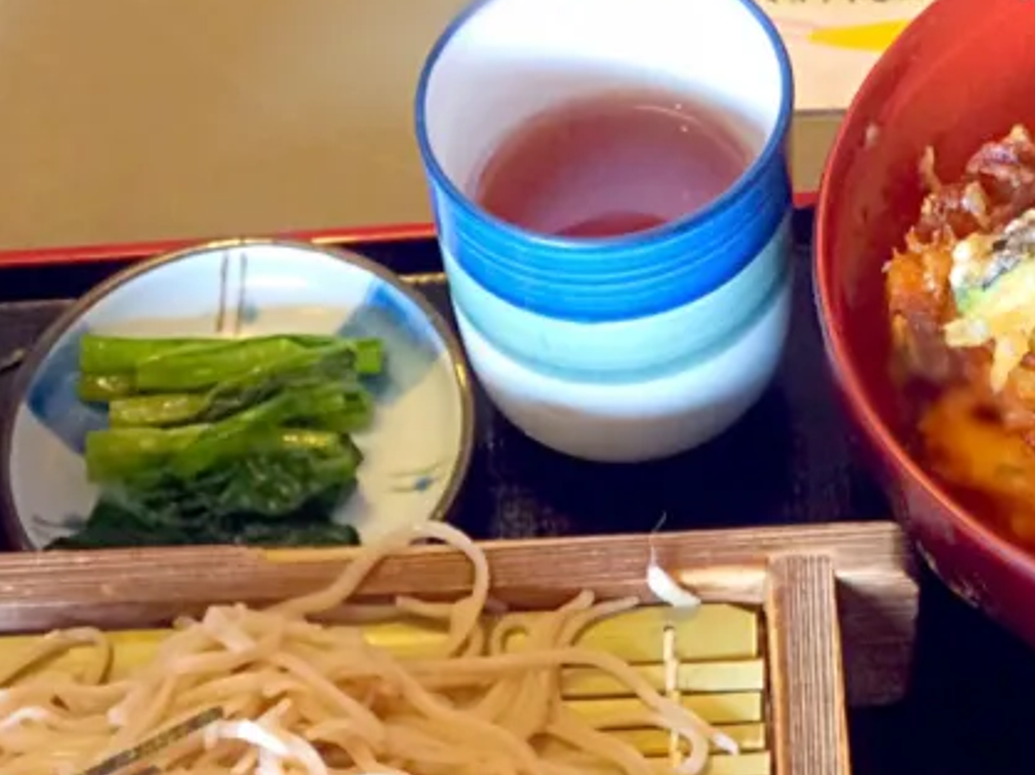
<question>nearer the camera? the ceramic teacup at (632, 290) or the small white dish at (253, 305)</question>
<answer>The ceramic teacup.</answer>
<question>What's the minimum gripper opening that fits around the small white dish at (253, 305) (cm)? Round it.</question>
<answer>~9 centimeters.</answer>
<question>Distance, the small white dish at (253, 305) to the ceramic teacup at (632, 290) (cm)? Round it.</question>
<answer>~11 centimeters.</answer>
